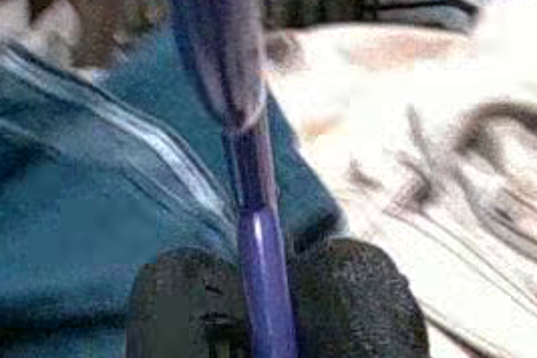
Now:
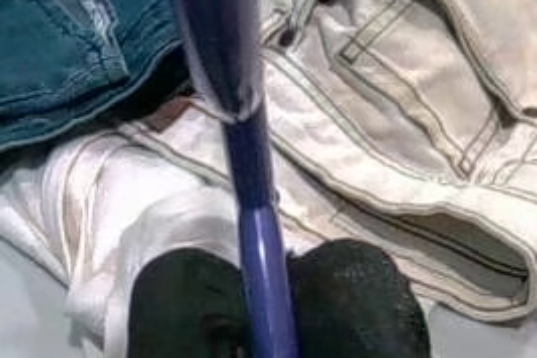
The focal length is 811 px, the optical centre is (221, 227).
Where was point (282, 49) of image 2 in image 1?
[420, 208]
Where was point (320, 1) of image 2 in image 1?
[457, 150]
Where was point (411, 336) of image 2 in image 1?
on the gripper
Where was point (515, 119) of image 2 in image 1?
out of view
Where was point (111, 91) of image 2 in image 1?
hidden
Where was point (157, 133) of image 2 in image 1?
hidden
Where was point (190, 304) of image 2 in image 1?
on the gripper
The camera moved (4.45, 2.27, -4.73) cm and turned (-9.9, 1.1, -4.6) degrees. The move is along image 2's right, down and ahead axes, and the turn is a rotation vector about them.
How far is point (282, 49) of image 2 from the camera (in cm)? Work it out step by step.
Match in image 1: (420, 208)
Lens distortion: small
With the camera's turn undone = (420, 208) rotated by (9.9, -1.1, 4.6) degrees = (413, 82)
Parallax in x = 413 - 282 = 131 px
Pixels from centre = 413 - 221 = 192 px
Depth = (focal length × move right - pixels from centre × move ahead) / parallax = (811 × 4.45 - 192 × (-4.73)) / 131 = (3608.95 - (-908.16)) / 131 = 4517.11 / 131 = 34.5 cm
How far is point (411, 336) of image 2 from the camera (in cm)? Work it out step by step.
Match in image 1: it moves with the camera, so can't triangulate
Depth ≈ 7.5 cm
